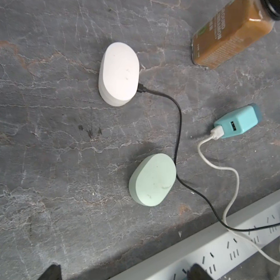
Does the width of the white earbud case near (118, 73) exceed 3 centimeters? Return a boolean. True
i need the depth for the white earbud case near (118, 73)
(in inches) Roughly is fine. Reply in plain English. The camera is separated from the white earbud case near (118, 73) by 8 inches.
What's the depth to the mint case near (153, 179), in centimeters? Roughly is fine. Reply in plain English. The depth of the mint case near (153, 179) is 20 centimeters.
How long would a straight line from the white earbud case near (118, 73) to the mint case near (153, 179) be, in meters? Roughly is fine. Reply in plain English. The mint case near (153, 179) lies at a distance from the white earbud case near (118, 73) of about 0.11 meters.
